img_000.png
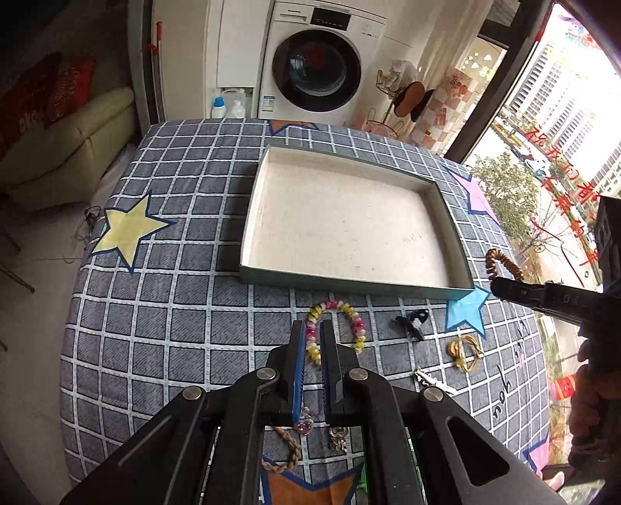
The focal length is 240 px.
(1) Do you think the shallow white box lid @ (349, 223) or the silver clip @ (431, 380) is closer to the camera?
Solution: The silver clip, it seems.
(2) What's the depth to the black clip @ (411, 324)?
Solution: About 0.244 metres.
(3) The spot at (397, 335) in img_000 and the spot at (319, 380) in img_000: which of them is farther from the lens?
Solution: The spot at (397, 335) in img_000.
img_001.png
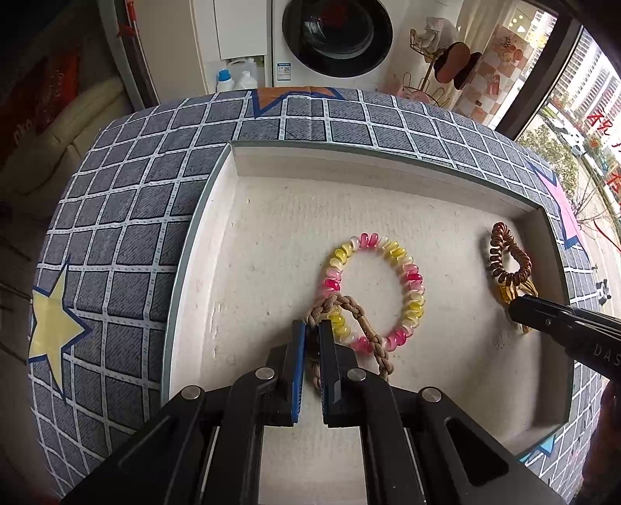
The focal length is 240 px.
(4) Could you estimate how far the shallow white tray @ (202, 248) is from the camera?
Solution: I'd estimate 0.124 metres.
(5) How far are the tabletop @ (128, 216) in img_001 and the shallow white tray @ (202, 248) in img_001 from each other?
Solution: I'd say 0.100 metres.
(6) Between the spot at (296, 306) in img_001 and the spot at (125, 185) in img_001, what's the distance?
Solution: Roughly 0.196 metres.
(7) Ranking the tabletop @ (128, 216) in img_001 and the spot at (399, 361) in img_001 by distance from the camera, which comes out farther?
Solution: The tabletop @ (128, 216) in img_001 lies farther out.
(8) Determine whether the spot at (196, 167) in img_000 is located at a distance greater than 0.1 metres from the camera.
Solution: Yes
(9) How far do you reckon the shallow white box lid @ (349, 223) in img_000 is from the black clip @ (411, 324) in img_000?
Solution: Roughly 0.148 metres in a straight line.
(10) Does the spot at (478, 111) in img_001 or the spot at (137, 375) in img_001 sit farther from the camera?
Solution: The spot at (478, 111) in img_001.
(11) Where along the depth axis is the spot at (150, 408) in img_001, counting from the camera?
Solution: About 0.104 metres from the camera.
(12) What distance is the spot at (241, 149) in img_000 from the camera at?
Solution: Looks like 0.350 metres.
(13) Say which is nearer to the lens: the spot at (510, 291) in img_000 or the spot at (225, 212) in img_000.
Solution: The spot at (510, 291) in img_000 is the nearer one.
